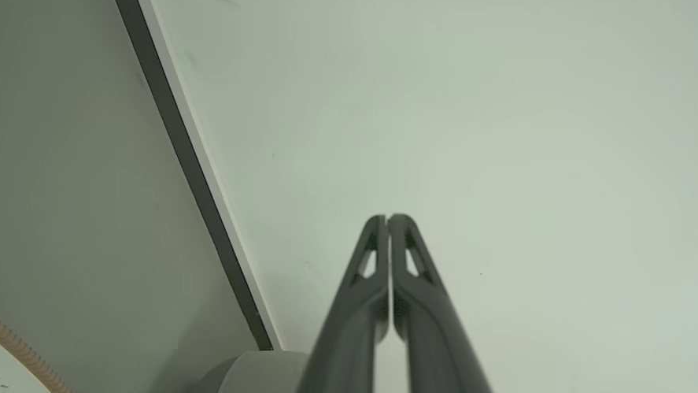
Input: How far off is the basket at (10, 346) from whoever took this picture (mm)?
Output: It's 338 mm away.
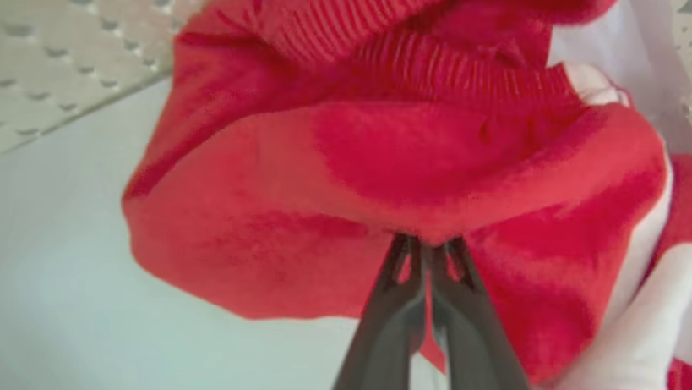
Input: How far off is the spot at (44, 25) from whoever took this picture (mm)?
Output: It's 91 mm away.
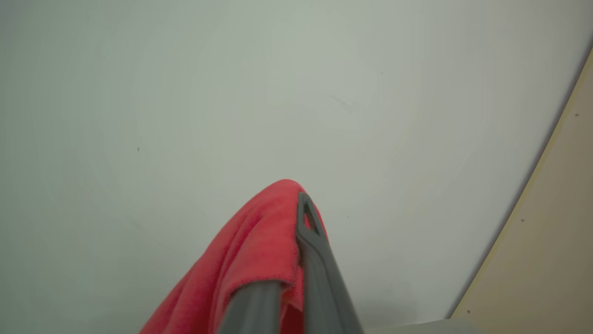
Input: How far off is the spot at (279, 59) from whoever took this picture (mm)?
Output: It's 412 mm away.
